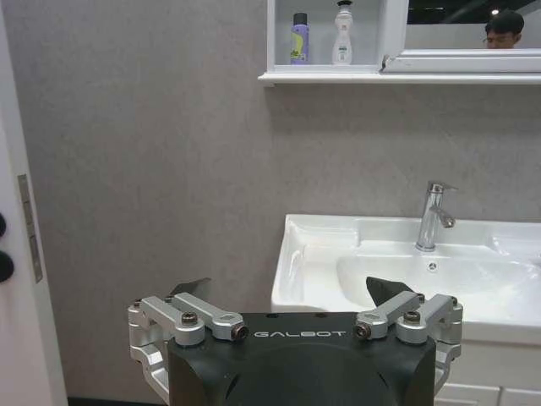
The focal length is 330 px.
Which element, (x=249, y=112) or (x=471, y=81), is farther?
(x=249, y=112)

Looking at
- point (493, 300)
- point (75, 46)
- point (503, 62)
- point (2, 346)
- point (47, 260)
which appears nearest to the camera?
point (2, 346)

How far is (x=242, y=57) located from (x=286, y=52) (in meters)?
0.12

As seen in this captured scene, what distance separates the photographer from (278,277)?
631 mm

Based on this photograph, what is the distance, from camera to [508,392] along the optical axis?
57.2 centimetres

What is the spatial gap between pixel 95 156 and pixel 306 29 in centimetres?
72.2

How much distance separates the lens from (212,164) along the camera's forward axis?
1000 mm

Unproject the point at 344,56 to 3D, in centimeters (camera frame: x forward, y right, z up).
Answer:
(81.2, 17.7, 37.0)

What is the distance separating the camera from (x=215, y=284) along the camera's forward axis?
109.9 cm

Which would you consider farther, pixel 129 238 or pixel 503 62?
pixel 129 238

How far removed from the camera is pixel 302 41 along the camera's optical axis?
2.672 feet

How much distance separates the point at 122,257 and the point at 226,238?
1.195 feet

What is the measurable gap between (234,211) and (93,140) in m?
0.48

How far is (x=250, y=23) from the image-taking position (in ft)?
2.94

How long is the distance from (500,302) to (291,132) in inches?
27.59

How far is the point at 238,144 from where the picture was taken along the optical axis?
97.7 cm

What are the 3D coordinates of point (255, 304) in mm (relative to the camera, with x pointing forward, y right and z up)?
(1104, -55, -323)

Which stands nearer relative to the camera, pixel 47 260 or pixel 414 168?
pixel 414 168

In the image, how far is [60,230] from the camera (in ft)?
3.61

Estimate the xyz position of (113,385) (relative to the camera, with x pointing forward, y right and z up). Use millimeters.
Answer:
(1248, -600, -673)

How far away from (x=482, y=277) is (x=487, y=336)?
1.260ft

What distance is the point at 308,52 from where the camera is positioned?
89.8 centimetres

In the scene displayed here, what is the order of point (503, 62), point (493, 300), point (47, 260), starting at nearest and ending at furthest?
1. point (503, 62)
2. point (493, 300)
3. point (47, 260)
